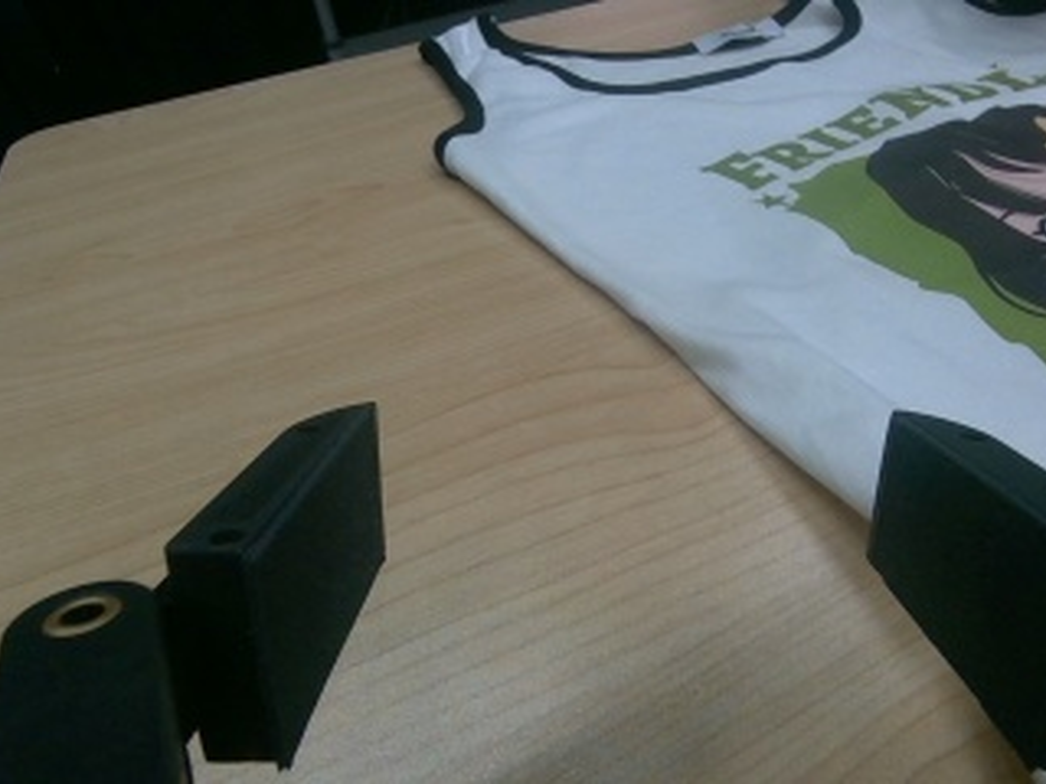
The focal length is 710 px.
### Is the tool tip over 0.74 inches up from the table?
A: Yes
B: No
A

